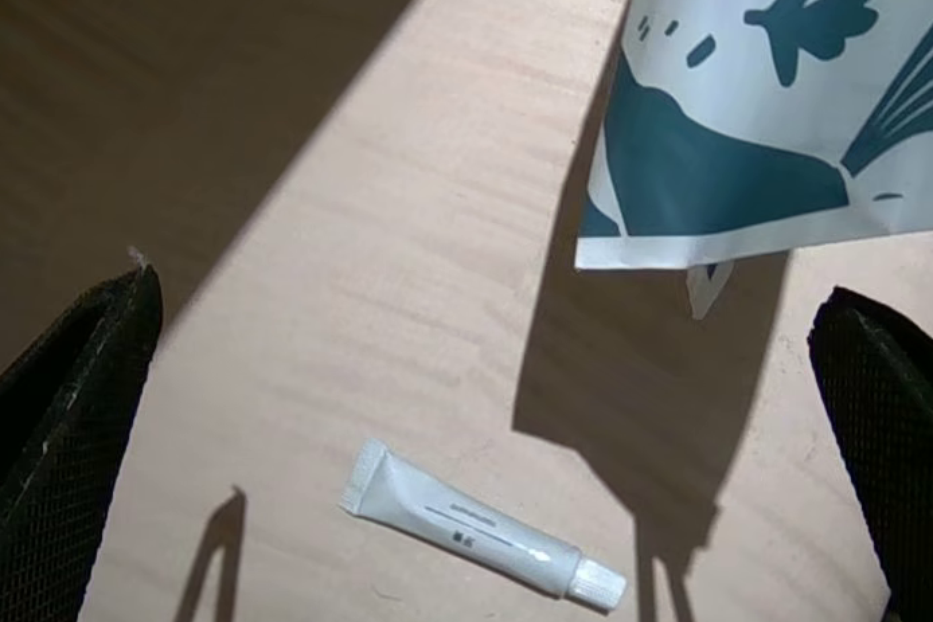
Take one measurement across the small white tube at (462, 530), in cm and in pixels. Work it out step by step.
Physical span ≈ 7.3 cm
Endpoints: (350, 470), (611, 609)
Span in the image = sqrt((611 - 350)^2 + (609 - 470)^2) = 296 px
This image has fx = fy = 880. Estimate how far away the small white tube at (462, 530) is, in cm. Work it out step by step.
Depth = focal length * physical span / span in the image = 880 * 7.3 / 296 = 21.7 cm
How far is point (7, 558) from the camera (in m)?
0.08
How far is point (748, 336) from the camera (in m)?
0.25
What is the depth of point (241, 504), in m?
0.23
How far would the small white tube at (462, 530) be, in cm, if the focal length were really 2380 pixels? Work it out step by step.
Depth = focal length * physical span / span in the image = 2380 * 7.3 / 296 = 58.7 cm
